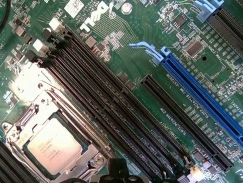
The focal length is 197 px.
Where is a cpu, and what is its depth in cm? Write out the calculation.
Pixel: (54, 143)
Edge pixels: (39, 132), (70, 162)
Size in pixels = sqrt((70 - 39)**2 + (162 - 132)**2) = 43 px
Real size ~ 3.8 cm
Distance = focal length * real size / size in pixels = 197 * 3.8 / 43 = 17.4 cm
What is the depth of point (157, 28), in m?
0.142
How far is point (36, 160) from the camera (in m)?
0.182
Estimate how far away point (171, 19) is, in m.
0.139
